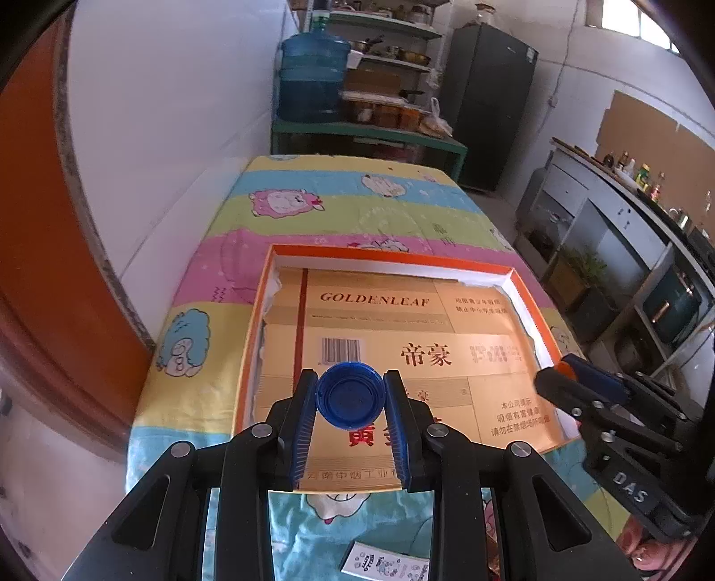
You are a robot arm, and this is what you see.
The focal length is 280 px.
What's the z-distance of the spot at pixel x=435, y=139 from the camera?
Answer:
The spot at pixel x=435, y=139 sits about 0.957 m away.
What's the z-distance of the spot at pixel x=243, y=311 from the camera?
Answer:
The spot at pixel x=243, y=311 sits about 0.251 m away.
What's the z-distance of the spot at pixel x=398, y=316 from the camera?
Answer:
The spot at pixel x=398, y=316 sits about 0.266 m away.
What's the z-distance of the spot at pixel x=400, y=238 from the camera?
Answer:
The spot at pixel x=400, y=238 sits about 0.373 m away.
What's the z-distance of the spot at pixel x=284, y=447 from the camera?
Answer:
The spot at pixel x=284, y=447 sits about 0.068 m away.
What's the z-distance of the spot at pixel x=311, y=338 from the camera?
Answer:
The spot at pixel x=311, y=338 sits about 0.232 m away.
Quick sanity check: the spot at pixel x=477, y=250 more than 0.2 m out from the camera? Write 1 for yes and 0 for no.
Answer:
1
